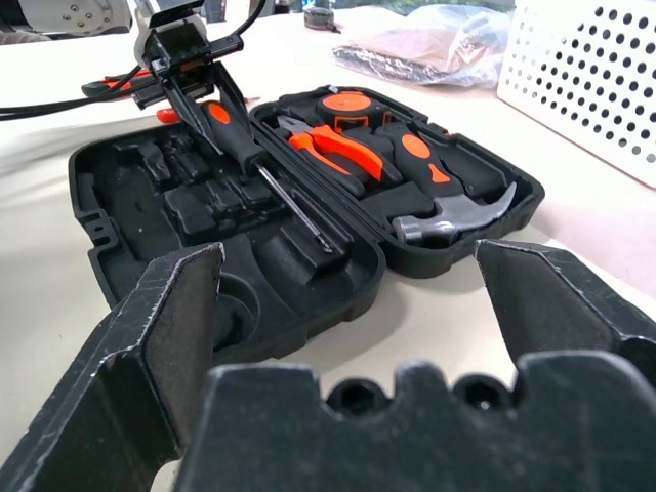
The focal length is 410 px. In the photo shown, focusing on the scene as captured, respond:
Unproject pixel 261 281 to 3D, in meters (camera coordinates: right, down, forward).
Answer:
(-0.033, 0.022, 0.231)

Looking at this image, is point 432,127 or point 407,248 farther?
point 432,127

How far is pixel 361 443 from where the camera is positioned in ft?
0.135

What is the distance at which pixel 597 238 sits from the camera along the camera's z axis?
0.307 m

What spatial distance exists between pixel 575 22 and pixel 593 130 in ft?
0.328

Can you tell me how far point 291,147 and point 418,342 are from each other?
18.3 cm

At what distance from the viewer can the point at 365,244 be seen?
0.824 feet

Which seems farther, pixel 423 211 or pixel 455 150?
pixel 455 150

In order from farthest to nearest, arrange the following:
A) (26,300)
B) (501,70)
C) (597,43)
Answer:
(501,70) > (597,43) > (26,300)

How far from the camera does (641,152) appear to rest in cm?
35.2

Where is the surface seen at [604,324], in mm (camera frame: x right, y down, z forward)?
(42, 12, 60)

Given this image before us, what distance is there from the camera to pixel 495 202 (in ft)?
1.010

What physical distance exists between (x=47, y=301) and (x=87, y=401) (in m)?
0.234

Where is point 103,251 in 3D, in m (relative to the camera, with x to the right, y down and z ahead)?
(-0.126, 0.005, 0.235)

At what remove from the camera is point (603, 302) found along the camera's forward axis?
0.063 m

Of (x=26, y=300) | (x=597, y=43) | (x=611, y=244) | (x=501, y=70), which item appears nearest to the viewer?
(x=26, y=300)

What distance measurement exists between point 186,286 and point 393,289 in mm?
194

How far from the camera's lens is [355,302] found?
0.731 ft

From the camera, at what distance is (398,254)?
0.251 metres

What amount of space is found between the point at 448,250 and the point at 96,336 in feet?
0.723

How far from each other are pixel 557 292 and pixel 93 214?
0.263 meters

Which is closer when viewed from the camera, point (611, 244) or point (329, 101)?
point (611, 244)

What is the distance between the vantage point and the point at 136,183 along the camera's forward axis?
318mm
